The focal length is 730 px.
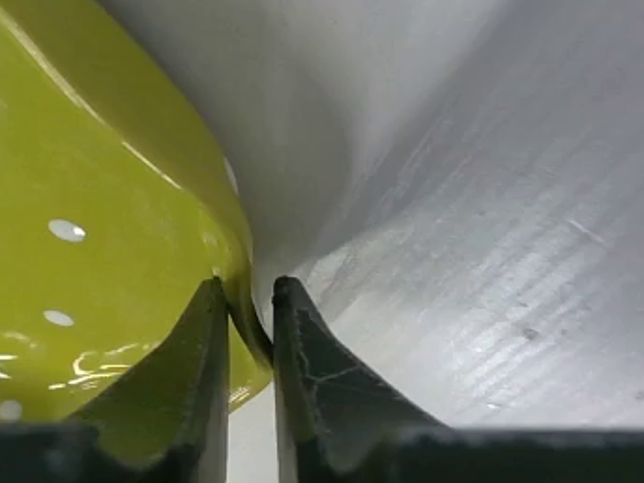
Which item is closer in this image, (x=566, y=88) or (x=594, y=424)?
(x=566, y=88)

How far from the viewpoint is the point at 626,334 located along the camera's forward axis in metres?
0.134

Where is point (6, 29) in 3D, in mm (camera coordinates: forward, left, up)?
(94, 42, 29)

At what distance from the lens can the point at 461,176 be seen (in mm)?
118

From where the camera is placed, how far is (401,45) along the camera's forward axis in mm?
102

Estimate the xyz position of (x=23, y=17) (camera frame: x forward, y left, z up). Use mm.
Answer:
(93, 40, 30)

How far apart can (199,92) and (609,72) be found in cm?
6.3

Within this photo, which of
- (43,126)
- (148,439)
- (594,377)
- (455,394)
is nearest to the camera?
(148,439)

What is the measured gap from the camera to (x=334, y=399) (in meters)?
0.086

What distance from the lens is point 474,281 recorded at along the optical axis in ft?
0.447

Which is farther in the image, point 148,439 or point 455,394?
point 455,394

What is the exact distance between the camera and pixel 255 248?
0.150 meters

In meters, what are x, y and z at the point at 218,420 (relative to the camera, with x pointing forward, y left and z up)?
(0.079, 0.011, -0.019)

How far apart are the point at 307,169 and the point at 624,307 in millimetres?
59

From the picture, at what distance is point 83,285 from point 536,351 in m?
0.098

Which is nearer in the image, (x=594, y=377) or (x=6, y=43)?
(x=6, y=43)

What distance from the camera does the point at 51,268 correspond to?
0.161 metres

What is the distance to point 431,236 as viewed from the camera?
131 millimetres

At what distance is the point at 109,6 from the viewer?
0.113 m

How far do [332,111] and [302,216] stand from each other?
0.092ft

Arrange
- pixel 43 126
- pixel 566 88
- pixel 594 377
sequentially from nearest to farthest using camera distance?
1. pixel 566 88
2. pixel 43 126
3. pixel 594 377

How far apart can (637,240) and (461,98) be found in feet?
0.119

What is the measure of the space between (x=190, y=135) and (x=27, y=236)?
0.203 ft
